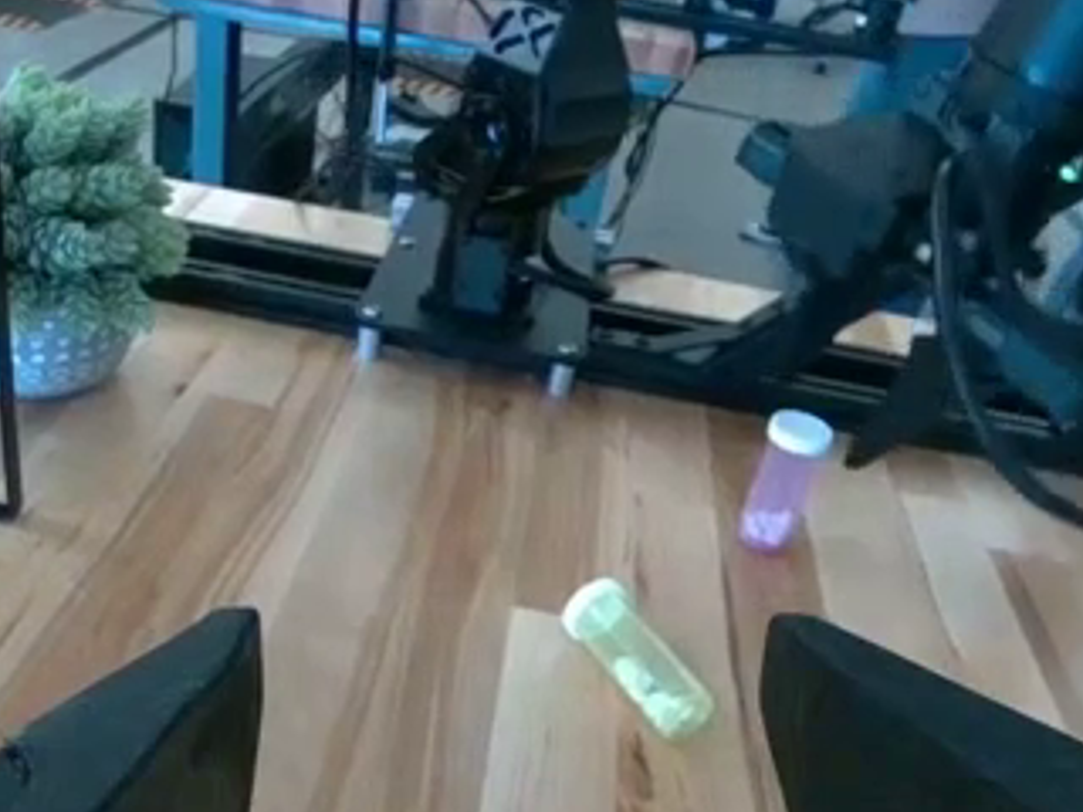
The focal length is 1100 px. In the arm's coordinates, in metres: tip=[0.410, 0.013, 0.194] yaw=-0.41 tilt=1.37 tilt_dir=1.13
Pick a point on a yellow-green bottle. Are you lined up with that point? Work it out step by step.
Yellow-green bottle: at (637, 661)
Where the gripper would land if lowered straight down: below the image
Gap right in the image ≈ 0.090 m
Gap up in the image ≈ 0.232 m
Image right, in the arm's axes = (cos(yaw), sin(yaw)) = (cos(-0.41), sin(-0.41)) = (0.917, -0.399)
Image up, in the arm's axes = (-sin(yaw), cos(yaw)) = (0.399, 0.917)
Move = gap right × image right + gap up × image up = 0.090 × (0.917, -0.399) + 0.232 × (0.399, 0.917) = (0.175, 0.177) m
Goal = tip + move = (0.410, 0.013) + (0.175, 0.177) = (0.585, 0.190) m
Distance to move = √(0.175² + 0.177²) = 0.249 m
Lined up (within 0.02 m)? 0.249 ≥ 0.02, so no
